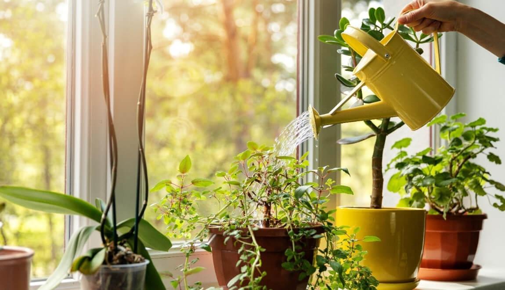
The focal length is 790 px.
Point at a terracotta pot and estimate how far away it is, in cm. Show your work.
Pixel: (451, 241)
Edges: (421, 266), (484, 214)
Size in pixels = √((484 − 421)² + (266 − 214)²) = 82 px
True size ≈ 19.0 cm
Depth = focal length × true size / size in pixels = 790 × 19.0 / 82 = 183.0 cm
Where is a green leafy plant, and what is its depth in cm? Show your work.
Pixel: (384, 124)
Edges: (369, 9), (374, 207)
Size in pixels = √((374 − 369)² + (207 − 9)²) = 198 px
True size ≈ 41.4 cm
Depth = focal length × true size / size in pixels = 790 × 41.4 / 198 = 165.2 cm
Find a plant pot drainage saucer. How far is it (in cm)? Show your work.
Pixel: (449, 273)
Edges: (417, 275), (478, 272)
Size in pixels = √((478 − 417)² + (275 − 272)²) = 61 px
True size ≈ 14.0 cm
Depth = focal length × true size / size in pixels = 790 × 14.0 / 61 = 181.3 cm
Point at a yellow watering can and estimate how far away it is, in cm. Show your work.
Pixel: (390, 82)
Edges: (309, 105), (440, 75)
Size in pixels = √((440 − 309)² + (105 − 75)²) = 134 px
True size ≈ 23.3 cm
Depth = focal length × true size / size in pixels = 790 × 23.3 / 134 = 137.4 cm
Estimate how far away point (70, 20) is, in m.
1.483
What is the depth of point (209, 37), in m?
1.676
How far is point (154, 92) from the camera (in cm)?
158.9
